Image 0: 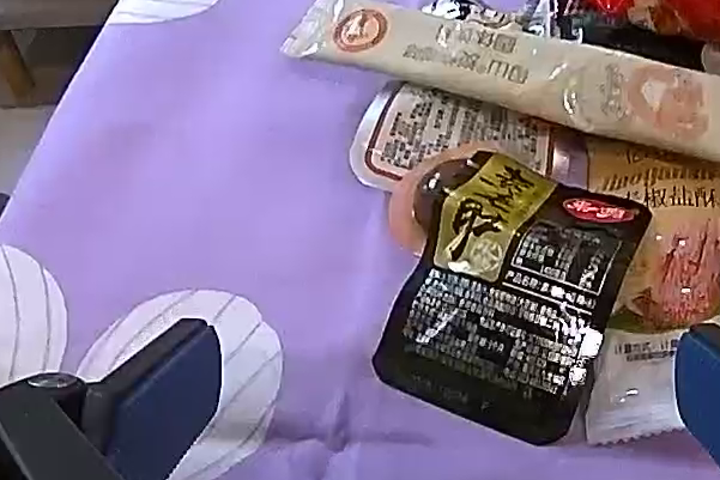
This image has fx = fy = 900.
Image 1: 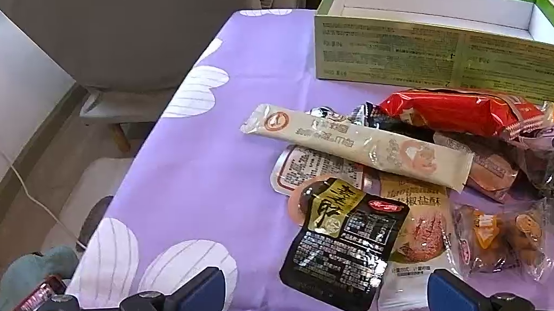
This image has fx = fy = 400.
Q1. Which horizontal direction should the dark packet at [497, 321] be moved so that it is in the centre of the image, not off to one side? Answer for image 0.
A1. left

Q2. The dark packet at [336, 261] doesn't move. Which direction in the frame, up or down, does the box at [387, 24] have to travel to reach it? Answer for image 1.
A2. down

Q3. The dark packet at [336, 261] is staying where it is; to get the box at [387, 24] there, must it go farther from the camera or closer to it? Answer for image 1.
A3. closer

